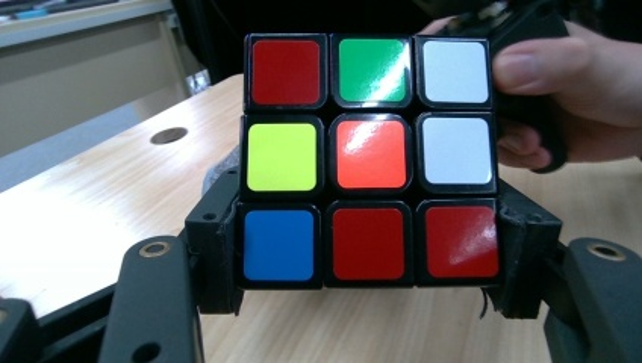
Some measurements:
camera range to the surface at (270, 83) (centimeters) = 8
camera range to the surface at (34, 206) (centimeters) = 34
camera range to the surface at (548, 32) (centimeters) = 15
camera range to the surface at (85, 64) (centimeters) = 138
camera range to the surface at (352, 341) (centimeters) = 19
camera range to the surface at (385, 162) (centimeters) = 8
